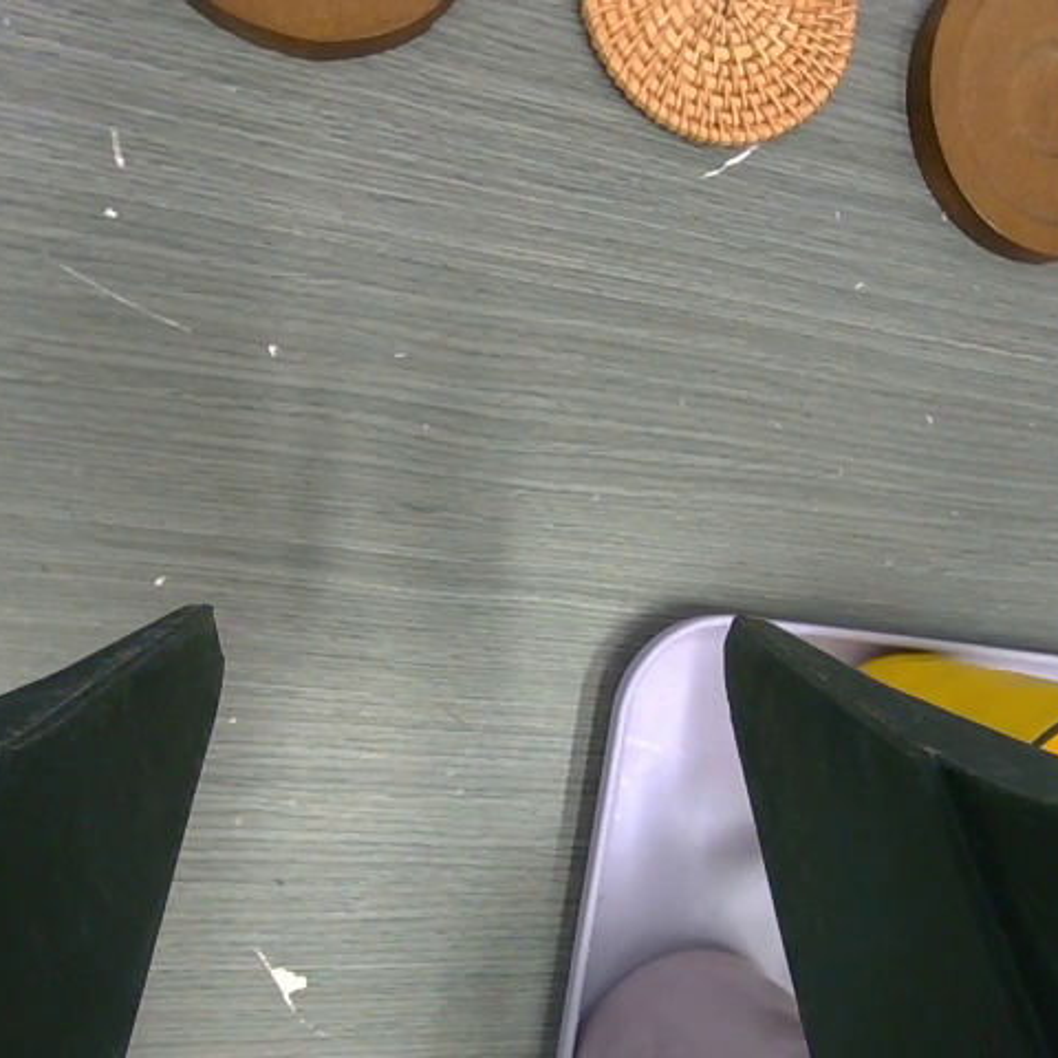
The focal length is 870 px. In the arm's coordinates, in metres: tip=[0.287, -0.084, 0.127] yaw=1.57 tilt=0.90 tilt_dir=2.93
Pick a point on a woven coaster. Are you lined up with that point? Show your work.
Woven coaster: at (726, 71)
Where the gripper would land if lowered vertically: (376, 584)
Offset right in the image ≈ 0.106 m
Offset up in the image ≈ 0.162 m
Image right, in the arm's axes = (cos(yaw), sin(yaw)) = (cos(1.57), sin(1.57)) = (0.001, 1.000)
Image up, in the arm's axes = (-sin(yaw), cos(yaw)) = (-1.000, 0.001)
Move = offset right · image right + offset up · image up = 0.106 · (0.001, 1.000) + 0.162 · (-1.000, 0.001) = (-0.162, 0.106) m
Goal = tip + move = (0.287, -0.084) + (-0.162, 0.106) = (0.125, 0.022) m
Length of the move = √((-0.162)² + 0.106²) = 0.194 m
Lined up (within 0.02 m)? 0.194 ≥ 0.02, so no
